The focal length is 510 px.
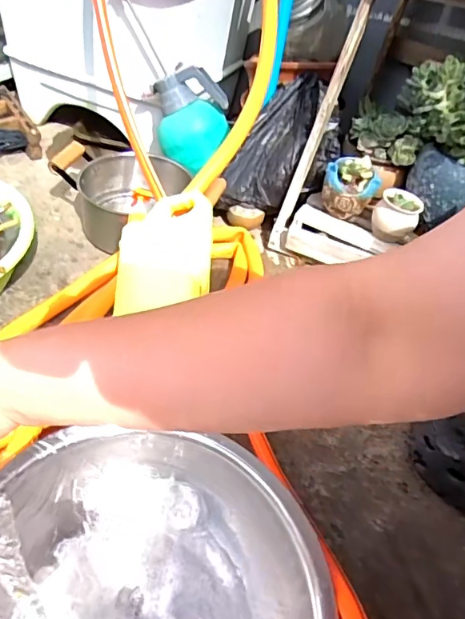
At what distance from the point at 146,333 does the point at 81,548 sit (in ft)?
1.171

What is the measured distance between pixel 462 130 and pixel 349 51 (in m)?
0.220

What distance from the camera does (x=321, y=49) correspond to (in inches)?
40.66

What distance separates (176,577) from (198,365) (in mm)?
351

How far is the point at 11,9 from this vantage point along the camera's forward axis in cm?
101.9

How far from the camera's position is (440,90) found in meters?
0.771

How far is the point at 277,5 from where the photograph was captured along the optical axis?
96.6 cm

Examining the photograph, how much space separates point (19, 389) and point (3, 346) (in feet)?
0.094

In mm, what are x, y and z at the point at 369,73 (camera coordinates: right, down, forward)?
(276, -482, 1025)

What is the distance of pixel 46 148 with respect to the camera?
45.96 inches

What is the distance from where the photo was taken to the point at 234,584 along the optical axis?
0.548 meters

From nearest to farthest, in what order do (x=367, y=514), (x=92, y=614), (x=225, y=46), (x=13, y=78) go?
1. (x=92, y=614)
2. (x=367, y=514)
3. (x=225, y=46)
4. (x=13, y=78)

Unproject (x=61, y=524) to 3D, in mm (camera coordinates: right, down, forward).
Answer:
(-185, 229, 548)

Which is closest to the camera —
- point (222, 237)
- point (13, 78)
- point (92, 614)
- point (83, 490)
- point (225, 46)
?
point (92, 614)

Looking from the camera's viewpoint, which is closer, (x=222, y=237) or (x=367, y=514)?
(x=367, y=514)

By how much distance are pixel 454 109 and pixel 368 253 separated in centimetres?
26.0

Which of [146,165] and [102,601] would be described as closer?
[102,601]

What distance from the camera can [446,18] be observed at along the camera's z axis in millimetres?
1010

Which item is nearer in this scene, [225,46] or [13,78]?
[225,46]

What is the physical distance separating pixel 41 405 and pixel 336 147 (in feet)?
2.549

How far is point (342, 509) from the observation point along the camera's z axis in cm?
64.5

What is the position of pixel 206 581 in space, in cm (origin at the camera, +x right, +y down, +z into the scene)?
(-2.9, 28.0, 54.7)

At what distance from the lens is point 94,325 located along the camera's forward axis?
0.315 m
